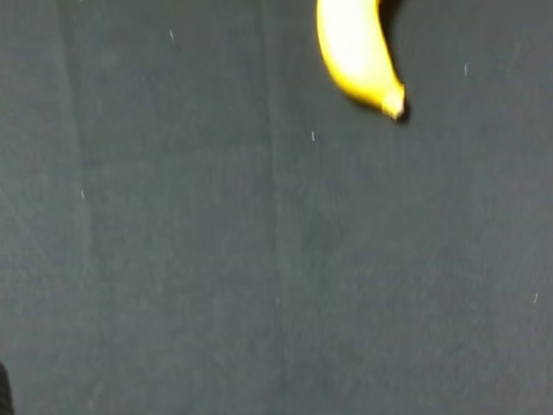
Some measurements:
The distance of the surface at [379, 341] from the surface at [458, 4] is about 7.5 inches.
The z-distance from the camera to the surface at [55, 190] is 14.8 inches.
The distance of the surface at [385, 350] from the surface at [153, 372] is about 4.4 inches.
